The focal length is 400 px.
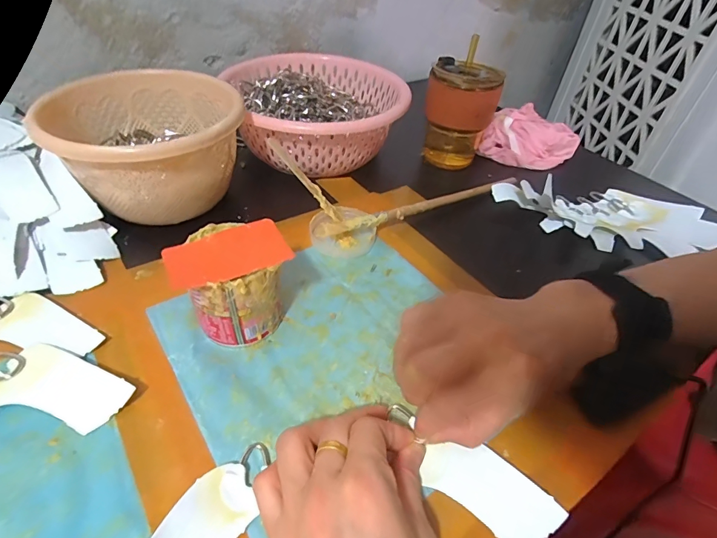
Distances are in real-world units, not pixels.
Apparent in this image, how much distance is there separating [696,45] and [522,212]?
405mm

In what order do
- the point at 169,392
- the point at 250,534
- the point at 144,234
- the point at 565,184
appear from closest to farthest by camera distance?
the point at 250,534
the point at 169,392
the point at 144,234
the point at 565,184

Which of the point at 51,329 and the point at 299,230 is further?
the point at 299,230

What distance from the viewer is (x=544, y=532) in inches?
9.08

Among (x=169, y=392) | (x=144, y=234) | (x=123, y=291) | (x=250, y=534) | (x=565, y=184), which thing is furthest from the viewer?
(x=565, y=184)

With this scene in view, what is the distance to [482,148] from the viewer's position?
20.96 inches

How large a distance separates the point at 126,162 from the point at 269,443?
247mm

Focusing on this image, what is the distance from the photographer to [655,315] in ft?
0.854

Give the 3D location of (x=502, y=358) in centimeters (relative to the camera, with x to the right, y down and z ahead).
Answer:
(7.8, 4.8, 21.8)

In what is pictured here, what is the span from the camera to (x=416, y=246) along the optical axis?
41.1 centimetres

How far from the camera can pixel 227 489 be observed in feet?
0.761

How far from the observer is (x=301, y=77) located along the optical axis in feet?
1.824

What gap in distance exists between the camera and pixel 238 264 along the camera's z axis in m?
0.271

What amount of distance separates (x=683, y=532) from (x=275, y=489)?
60.8 centimetres

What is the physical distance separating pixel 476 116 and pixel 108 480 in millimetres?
469

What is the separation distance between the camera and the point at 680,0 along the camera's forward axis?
59.5 centimetres

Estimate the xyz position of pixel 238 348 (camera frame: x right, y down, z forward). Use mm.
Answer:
(-92, 61, 310)

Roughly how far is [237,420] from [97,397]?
3.67 inches

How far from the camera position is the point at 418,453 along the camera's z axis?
247 millimetres

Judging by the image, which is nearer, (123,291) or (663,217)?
(123,291)

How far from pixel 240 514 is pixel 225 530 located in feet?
0.035

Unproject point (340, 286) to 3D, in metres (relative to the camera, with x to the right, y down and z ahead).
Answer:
(-0.016, 0.015, 0.362)
